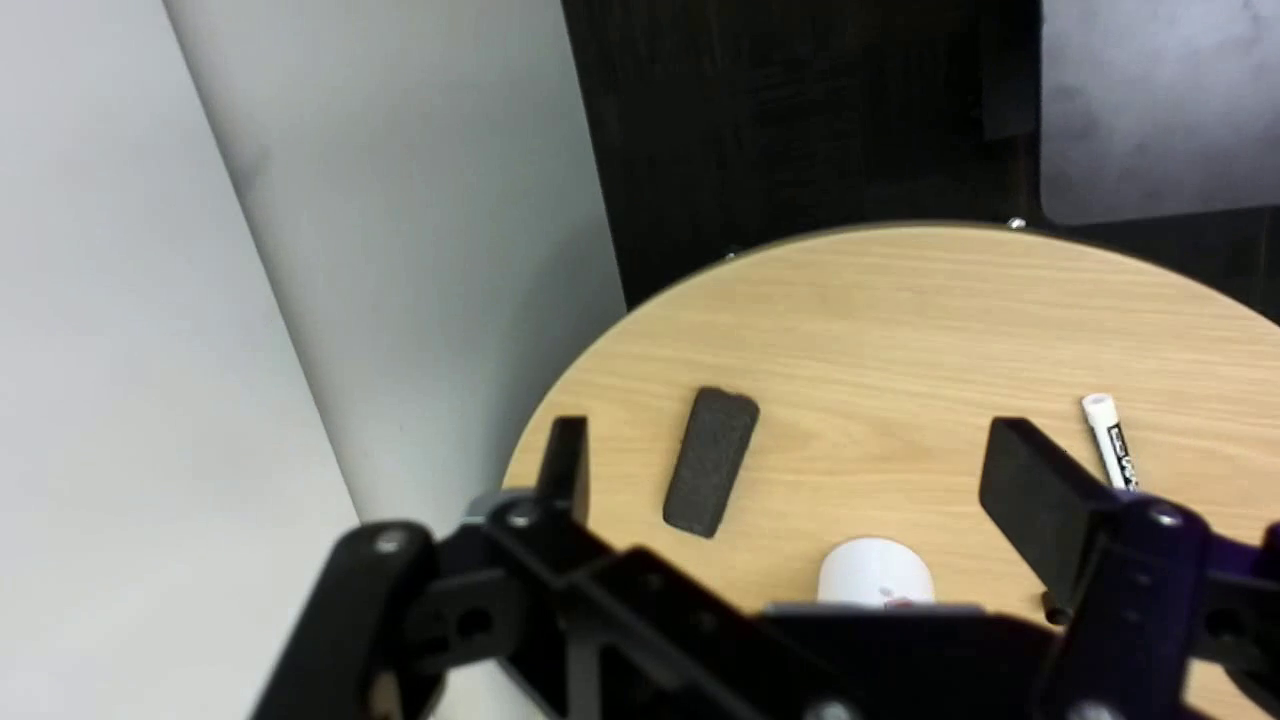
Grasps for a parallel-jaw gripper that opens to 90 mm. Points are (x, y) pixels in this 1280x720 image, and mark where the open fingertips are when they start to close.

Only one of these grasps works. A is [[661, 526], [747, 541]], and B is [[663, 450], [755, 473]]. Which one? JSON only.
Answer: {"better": "B", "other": "slips"}

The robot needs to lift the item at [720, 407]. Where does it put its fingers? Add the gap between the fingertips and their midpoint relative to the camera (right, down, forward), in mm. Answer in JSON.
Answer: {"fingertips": [[670, 444], [750, 472]], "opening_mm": 69, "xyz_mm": [53, 79, 604]}

